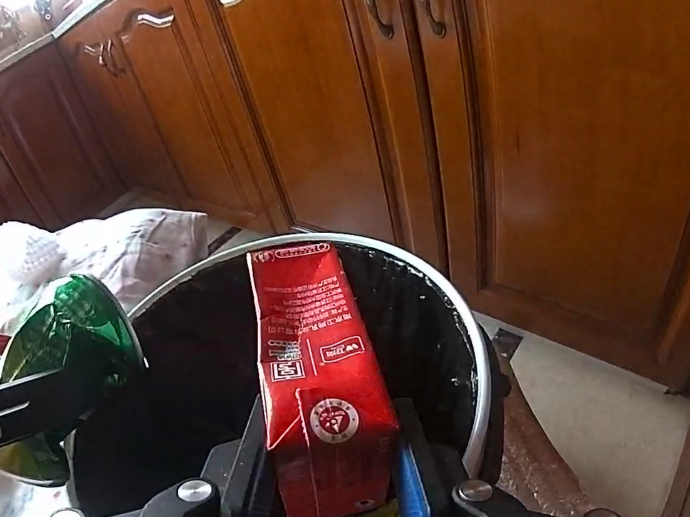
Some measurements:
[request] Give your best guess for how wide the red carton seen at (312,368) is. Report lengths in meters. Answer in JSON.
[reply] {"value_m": 0.029}
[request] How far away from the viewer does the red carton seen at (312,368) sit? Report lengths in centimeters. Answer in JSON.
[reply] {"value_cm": 11.0}
